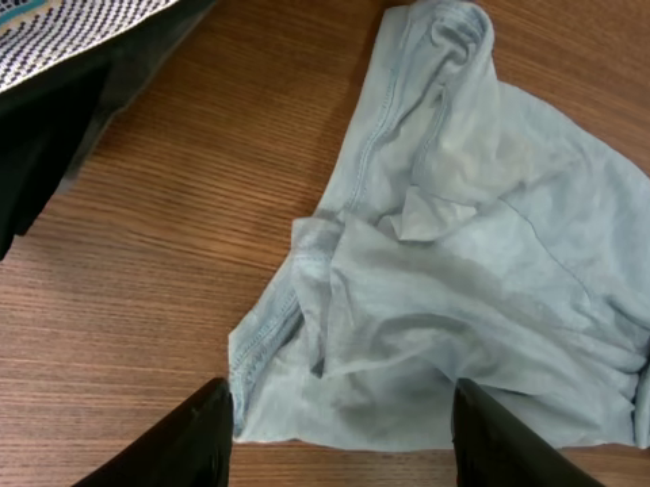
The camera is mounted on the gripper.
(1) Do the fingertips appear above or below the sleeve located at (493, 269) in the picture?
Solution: below
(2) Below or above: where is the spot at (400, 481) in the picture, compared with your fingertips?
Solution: below
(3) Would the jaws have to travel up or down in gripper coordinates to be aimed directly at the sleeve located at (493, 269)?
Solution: down
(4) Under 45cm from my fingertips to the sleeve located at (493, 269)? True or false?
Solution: true
